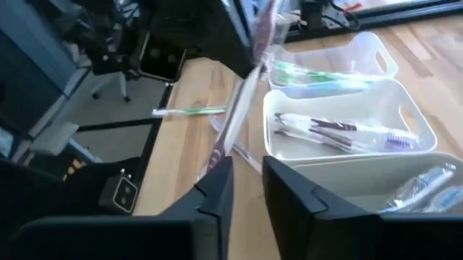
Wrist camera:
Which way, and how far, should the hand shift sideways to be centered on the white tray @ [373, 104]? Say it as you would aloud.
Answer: Right: twenty-one centimetres
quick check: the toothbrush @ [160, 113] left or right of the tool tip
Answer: Left
